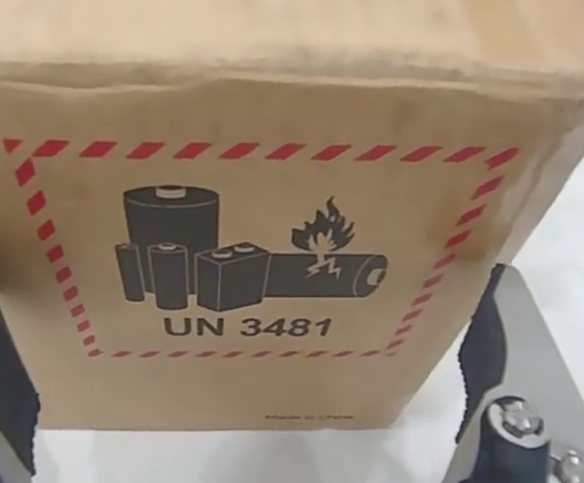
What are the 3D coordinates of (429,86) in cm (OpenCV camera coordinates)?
(2.3, -2.6, 9.2)

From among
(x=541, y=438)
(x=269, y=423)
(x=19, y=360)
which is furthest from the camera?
(x=269, y=423)

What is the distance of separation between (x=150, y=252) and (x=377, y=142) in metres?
0.054

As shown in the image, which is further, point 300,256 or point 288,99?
point 300,256

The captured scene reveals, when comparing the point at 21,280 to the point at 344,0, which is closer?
the point at 344,0

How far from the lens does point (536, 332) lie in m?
0.107

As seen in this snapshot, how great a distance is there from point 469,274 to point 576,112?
0.048 m

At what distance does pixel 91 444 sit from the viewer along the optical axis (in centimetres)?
19.3

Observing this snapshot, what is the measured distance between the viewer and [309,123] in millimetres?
95

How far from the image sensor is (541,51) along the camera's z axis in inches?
3.78

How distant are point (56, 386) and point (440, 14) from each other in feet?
0.493

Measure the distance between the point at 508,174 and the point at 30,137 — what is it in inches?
3.60

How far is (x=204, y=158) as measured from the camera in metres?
0.099

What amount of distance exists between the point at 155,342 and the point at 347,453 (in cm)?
9.8

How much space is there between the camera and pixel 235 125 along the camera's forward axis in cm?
9.4

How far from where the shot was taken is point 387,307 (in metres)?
0.143

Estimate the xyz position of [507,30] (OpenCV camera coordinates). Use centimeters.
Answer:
(3.8, -3.8, 9.8)

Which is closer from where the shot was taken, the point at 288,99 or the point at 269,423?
the point at 288,99

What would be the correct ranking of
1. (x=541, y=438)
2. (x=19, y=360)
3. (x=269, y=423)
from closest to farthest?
1. (x=541, y=438)
2. (x=19, y=360)
3. (x=269, y=423)

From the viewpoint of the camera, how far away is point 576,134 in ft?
0.338

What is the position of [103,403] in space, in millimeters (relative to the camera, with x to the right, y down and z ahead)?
(-65, 57, 177)

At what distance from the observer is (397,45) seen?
92 millimetres

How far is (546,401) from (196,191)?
7.3 cm
